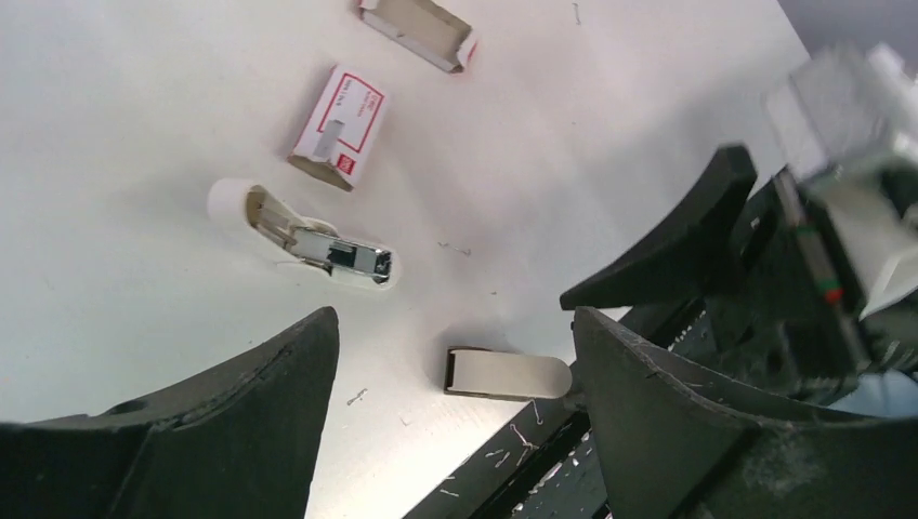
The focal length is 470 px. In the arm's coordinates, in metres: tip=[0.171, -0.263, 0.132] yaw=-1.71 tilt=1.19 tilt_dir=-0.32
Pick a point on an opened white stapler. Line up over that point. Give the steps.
Opened white stapler: pixel (303, 238)
Spot straight below the gripper: (369, 348)
Offset right in the picture ≈ -0.041 m
Offset up in the picture ≈ 0.053 m
Picture right, in the arm's axes = (cos(yaw), sin(yaw)) = (cos(-1.71), sin(-1.71)) = (-0.139, -0.990)
Picture up, in the arm's axes = (-sin(yaw), cos(yaw)) = (0.990, -0.139)
Move = offset right × picture right + offset up × picture up = -0.041 × (-0.139, -0.990) + 0.053 × (0.990, -0.139) = (0.058, 0.033) m
New position = tip + move = (0.171, -0.263) + (0.058, 0.033) = (0.229, -0.230) m
Length of the move = √(0.058² + 0.033²) = 0.067 m
Lined up before the move (within 0.02 m)? 0.067 ≥ 0.02, so no
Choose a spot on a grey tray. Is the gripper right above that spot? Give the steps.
Grey tray: pixel (420, 20)
Spot straight below the gripper: (369, 348)
Offset right in the picture ≈ 0.023 m
Offset up in the picture ≈ 0.218 m
Picture right, in the arm's axes = (cos(yaw), sin(yaw)) = (cos(-1.71), sin(-1.71)) = (-0.139, -0.990)
Picture up, in the arm's axes = (-sin(yaw), cos(yaw)) = (0.990, -0.139)
Move = offset right × picture right + offset up × picture up = 0.023 × (-0.139, -0.990) + 0.218 × (0.990, -0.139) = (0.213, -0.053) m
New position = tip + move = (0.171, -0.263) + (0.213, -0.053) = (0.384, -0.316) m
Length of the move = √(0.213² + (-0.053)²) = 0.219 m
Lined up (within 0.02 m)? 0.219 ≥ 0.02, so no
